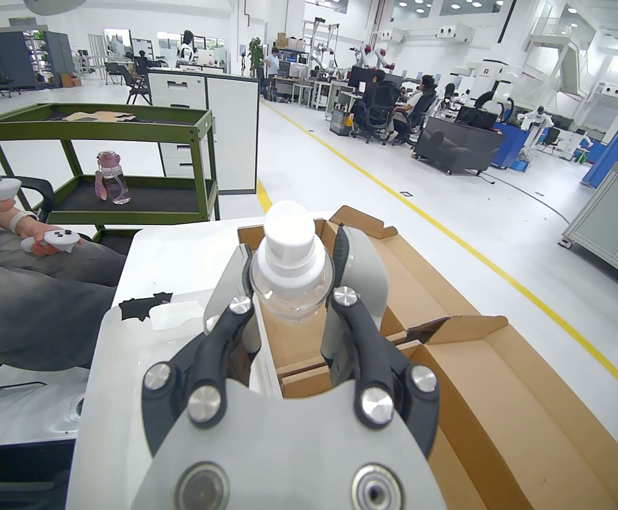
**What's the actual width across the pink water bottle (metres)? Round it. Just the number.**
0.12

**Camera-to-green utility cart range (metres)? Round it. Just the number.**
1.04

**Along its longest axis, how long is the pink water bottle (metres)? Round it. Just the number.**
0.22

